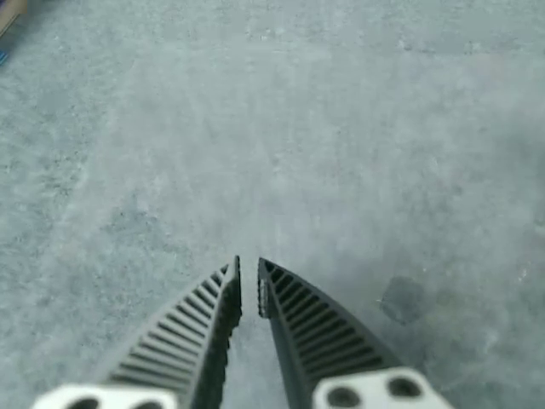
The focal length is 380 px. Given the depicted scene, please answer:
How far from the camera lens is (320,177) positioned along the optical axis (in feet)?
0.862

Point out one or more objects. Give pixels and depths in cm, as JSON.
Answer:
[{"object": "bench", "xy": [341, 128], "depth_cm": 28.8}]

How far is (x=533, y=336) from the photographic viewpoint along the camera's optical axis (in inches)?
8.04

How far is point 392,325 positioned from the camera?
8.27 inches

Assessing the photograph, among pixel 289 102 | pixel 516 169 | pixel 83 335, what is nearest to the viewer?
pixel 83 335

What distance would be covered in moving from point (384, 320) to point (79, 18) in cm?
38.7

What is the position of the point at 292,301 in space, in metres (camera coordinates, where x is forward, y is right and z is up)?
(0.107, 0.006, -0.027)

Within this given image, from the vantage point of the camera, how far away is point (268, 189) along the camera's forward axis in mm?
259

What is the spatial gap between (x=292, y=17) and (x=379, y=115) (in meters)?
0.145

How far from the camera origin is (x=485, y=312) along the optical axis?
0.212 meters

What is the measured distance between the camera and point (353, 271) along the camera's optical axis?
226 millimetres

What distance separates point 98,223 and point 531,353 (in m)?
0.262

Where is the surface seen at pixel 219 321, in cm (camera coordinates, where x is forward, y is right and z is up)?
(10.1, -1.3, -3.1)

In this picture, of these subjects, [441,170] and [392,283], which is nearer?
[392,283]

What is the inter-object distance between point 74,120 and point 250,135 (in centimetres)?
14.0

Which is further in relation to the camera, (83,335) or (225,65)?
(225,65)

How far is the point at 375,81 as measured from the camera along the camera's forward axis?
31.4 cm

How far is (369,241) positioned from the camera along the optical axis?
0.775 ft
